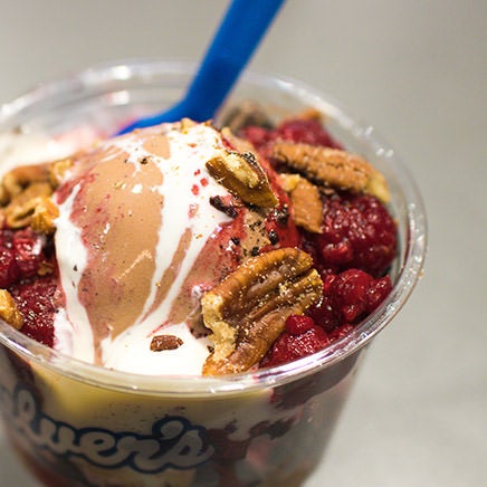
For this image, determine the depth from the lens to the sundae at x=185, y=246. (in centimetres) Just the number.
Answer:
23.3
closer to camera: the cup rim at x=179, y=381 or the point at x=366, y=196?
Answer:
cup rim at x=179, y=381
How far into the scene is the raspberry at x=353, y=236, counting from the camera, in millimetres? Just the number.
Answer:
245
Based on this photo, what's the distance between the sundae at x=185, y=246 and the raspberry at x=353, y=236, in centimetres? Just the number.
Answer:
3.5
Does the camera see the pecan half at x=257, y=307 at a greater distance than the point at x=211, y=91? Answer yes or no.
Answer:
no
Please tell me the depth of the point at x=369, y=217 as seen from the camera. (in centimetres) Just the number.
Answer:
24.9
